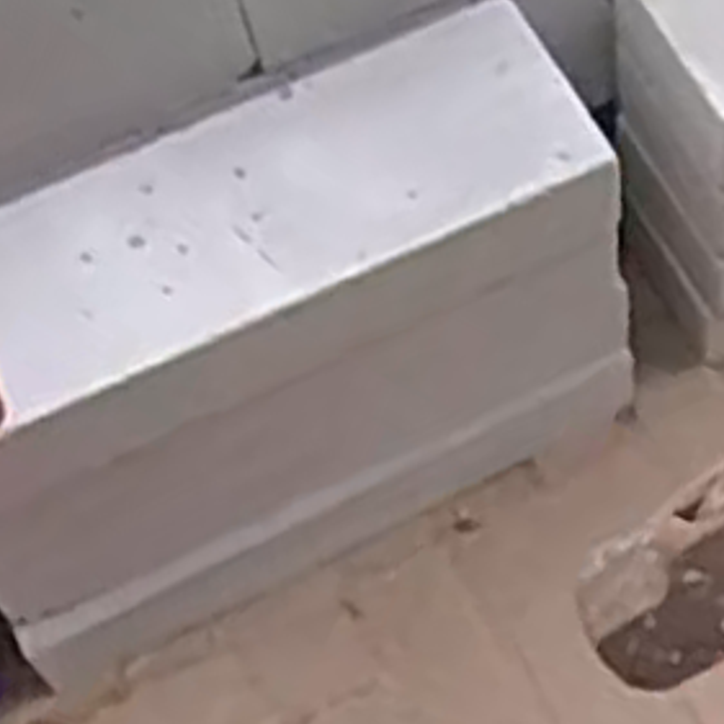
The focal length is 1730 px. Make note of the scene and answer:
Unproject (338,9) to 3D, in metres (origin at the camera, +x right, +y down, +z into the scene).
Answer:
(-0.018, -0.284, 1.397)

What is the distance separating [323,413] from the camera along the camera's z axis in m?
1.426

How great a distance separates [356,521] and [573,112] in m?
0.452

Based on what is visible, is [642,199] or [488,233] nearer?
[488,233]

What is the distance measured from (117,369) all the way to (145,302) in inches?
2.26

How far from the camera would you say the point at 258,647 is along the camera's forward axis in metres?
1.553

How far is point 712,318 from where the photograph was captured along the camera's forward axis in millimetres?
1566

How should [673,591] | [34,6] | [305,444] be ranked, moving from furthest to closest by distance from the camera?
1. [305,444]
2. [34,6]
3. [673,591]

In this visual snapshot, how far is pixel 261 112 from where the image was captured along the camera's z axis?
4.466ft

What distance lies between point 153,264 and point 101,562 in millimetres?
295

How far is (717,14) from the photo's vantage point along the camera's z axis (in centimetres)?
132.6

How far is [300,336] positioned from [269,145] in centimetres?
14.9

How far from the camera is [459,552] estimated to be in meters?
1.581

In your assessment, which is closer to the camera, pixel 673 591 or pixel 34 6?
pixel 673 591

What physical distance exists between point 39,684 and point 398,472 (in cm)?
35.1

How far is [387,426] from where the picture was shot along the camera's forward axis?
146.4cm

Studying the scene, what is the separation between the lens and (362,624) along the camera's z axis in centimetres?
154.0

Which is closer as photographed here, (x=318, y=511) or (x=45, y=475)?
(x=45, y=475)

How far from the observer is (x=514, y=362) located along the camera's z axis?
1466 millimetres

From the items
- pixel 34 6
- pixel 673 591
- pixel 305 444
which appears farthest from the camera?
pixel 305 444

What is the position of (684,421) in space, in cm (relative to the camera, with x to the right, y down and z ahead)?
(30.1, 5.6, 160.3)

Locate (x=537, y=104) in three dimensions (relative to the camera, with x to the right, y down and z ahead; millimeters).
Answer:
(135, -199, 1331)

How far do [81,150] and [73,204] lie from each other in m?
0.076
